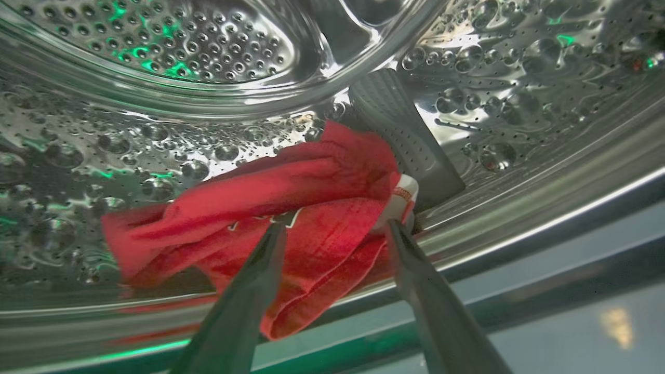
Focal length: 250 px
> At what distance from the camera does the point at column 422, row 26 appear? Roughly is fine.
10 inches
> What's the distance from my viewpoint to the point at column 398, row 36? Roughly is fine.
10 inches
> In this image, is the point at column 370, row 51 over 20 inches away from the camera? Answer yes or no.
no
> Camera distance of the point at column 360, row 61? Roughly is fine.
11 inches
